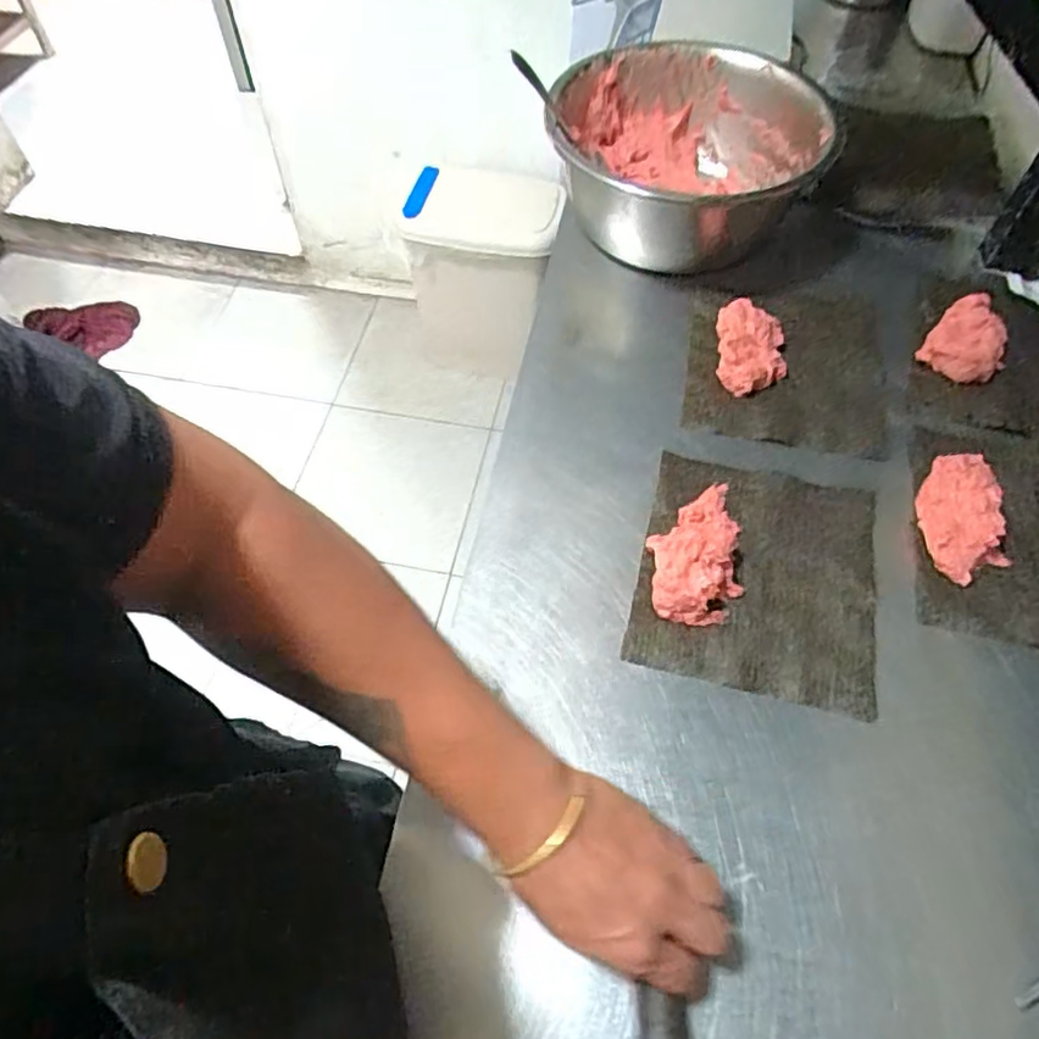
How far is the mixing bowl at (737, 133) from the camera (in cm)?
77.7
